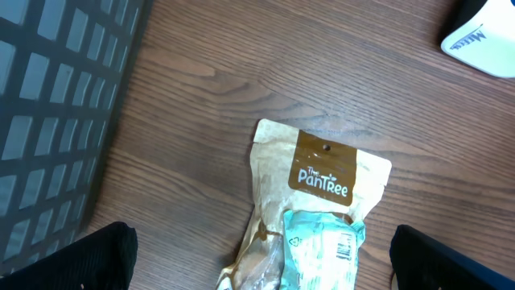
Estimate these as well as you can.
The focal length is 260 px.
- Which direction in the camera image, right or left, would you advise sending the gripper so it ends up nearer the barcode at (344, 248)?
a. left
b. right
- b. right
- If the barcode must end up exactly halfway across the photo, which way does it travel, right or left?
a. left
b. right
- a. left
